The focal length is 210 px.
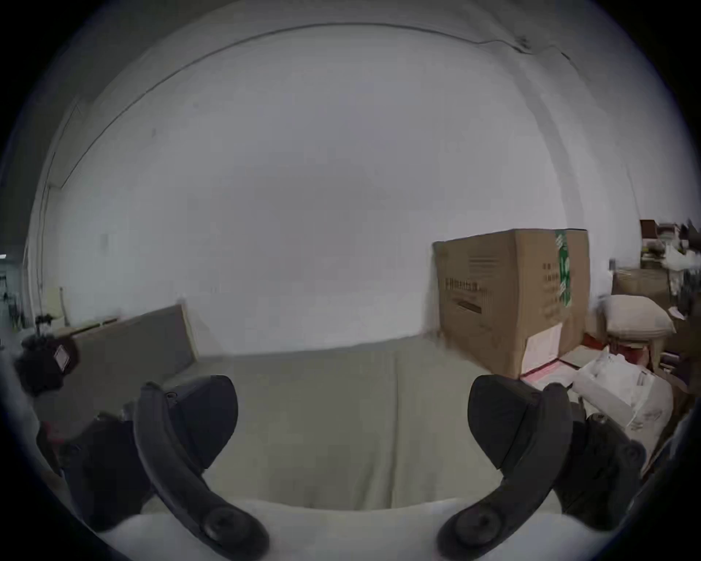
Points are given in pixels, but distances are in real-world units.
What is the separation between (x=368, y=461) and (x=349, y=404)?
0.718ft

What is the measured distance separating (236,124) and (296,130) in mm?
410

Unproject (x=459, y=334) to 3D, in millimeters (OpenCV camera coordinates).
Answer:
(477, 232, 809)

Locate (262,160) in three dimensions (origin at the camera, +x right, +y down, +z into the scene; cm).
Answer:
(-48.1, -66.1, 94.8)

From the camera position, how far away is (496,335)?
0.564m

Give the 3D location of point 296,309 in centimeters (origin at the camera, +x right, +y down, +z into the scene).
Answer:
(-28.4, 15.3, 105.8)

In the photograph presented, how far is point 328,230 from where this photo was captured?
1.019 meters

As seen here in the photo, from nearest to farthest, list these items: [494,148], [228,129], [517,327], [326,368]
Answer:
1. [517,327]
2. [326,368]
3. [228,129]
4. [494,148]

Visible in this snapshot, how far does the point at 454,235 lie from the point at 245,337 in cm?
131.6

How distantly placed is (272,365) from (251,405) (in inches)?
11.21

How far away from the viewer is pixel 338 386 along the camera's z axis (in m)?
0.654

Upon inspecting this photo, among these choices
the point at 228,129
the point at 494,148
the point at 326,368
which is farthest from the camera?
the point at 494,148

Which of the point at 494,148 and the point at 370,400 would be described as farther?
the point at 494,148

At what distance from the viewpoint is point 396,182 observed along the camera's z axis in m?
1.004

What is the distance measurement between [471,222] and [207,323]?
5.482ft

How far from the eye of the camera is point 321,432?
1.448 ft

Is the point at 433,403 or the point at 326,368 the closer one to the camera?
the point at 433,403

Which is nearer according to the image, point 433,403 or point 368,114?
point 433,403

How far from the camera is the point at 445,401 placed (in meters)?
0.519

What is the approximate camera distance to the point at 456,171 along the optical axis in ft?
3.298

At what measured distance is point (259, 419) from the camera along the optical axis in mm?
477

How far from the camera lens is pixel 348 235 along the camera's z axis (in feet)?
3.373

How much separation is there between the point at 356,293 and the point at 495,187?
3.646ft
